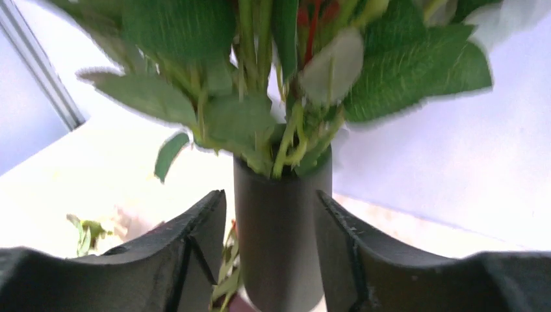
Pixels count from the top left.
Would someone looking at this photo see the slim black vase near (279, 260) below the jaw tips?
Yes.

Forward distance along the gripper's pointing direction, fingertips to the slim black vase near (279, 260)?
Approximately 0.011m.

